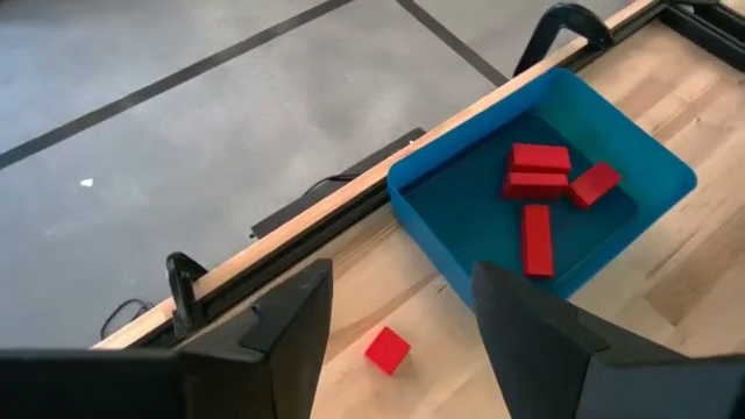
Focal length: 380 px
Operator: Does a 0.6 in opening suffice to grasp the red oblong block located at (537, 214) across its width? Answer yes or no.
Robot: No
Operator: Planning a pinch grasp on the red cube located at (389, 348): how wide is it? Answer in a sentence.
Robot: In reality, the red cube located at (389, 348) is 2.8 cm wide.
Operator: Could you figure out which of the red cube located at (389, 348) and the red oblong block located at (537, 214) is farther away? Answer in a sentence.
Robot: Depth comparison of the red cube located at (389, 348) and the red oblong block located at (537, 214): the farther is the red oblong block.
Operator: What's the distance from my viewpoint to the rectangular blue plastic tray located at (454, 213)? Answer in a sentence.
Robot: The distance from the camera to the rectangular blue plastic tray located at (454, 213) is 40.6 cm.
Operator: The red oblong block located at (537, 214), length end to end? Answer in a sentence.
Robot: Along its longest axis, the red oblong block located at (537, 214) measures 7.6 cm.
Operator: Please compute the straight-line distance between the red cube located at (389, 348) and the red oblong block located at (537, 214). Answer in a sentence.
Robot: The 3D distance between the red cube located at (389, 348) and the red oblong block located at (537, 214) comes to 20.5 cm.
